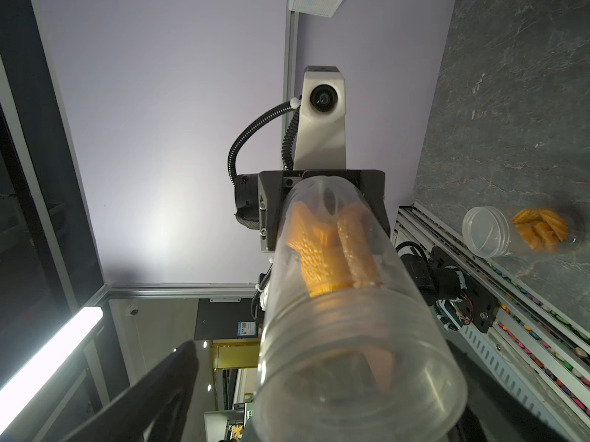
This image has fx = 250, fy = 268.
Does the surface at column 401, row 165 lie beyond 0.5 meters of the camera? Yes
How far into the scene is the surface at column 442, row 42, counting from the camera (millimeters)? 579 millimeters
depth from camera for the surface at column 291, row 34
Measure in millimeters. 580 millimeters
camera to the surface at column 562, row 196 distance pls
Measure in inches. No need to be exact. 12 inches
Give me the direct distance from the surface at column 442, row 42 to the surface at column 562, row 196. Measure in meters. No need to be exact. 0.47 meters
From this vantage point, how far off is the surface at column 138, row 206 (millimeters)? 730 millimeters
